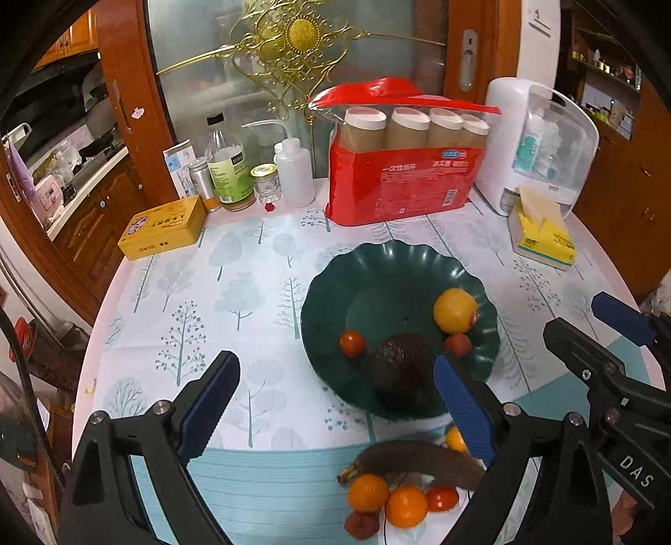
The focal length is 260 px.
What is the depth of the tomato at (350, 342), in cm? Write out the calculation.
Actual size ≈ 3.0 cm
Endpoints: (342, 334), (361, 353)
Apparent size = √((361 − 342)² + (353 − 334)²) = 27 px
Depth = focal length × actual size / apparent size = 260 × 3.0 / 27 = 28.9 cm
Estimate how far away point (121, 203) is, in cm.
109.7
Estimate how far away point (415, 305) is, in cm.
31.8
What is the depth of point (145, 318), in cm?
32.5
